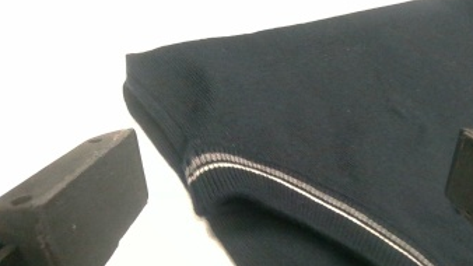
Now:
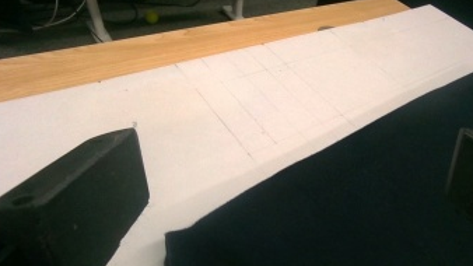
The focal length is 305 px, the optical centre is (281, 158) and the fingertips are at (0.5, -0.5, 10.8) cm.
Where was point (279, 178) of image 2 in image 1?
[254, 35]
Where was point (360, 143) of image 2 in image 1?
[345, 24]
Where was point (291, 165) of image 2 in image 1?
[269, 30]
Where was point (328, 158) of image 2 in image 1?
[308, 29]
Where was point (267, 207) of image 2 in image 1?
[240, 56]
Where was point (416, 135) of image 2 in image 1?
[405, 29]
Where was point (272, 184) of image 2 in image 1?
[247, 38]
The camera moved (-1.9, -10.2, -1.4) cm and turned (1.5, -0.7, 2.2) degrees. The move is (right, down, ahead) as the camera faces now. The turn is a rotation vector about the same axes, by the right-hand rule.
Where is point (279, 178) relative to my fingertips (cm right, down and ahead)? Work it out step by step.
In image 1: (254, 35)
Lens distortion: small
Corrected for the turn = (254, 35) rotated by (-1.5, 0.7, -2.2) degrees = (254, 45)
Disparity in y = 45 − 178 = -133 px
Pixels from centre = 45 − 158 = -113 px
Depth = (focal length × move down − pixels from centre × move ahead) / disparity = (305 × (-10.2) − (-113) × (-1.4)) / (-133) = (-3111 − 158.2) / (-133) = -3269.2 / (-133) = 24.6 cm
Right of the camera = (x − centre x) × depth / focal length = (279 − 281) × 24.6 / 305 = -0.2 cm
Down from the camera = (y − centre y) × depth / focal length = (178 − 158) × 24.6 / 305 = 1.6 cm
From the fingertips = (right, down, depth) − fingertips = (-0.2, 1.6, 24.6) − (0.5, -0.5, 10.8) = (-0.7, 2.1, 13.8) cm
If I closed now, would that point be between the fingertips? no
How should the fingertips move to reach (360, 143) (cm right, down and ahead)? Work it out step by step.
In image 1: (345, 24)
Lens distortion: small
Corrected for the turn = (345, 24) rotated by (-1.5, 0.7, -2.2) degrees = (343, 31)
Disparity in y = 31 − 143 = -112 px
Pixels from centre = 31 − 158 = -127 px
Depth = (focal length × move down − pixels from centre × move ahead) / disparity = (305 × (-10.2) − (-127) × (-1.4)) / (-112) = (-3111 − 177.8) / (-112) = -3288.8 / (-112) = 29.4 cm
Right of the camera = (x − centre x) × depth / focal length = (360 − 281) × 29.4 / 305 = 7.6 cm
Down from the camera = (y − centre y) × depth / focal length = (143 − 158) × 29.4 / 305 = -1.4 cm
From the fingertips = (right, down, depth) − fingertips = (7.6, -1.4, 29.4) − (0.5, -0.5, 10.8) = (7.1, -0.9, 18.6) cm
If I closed now, would that point be between the fingertips? no
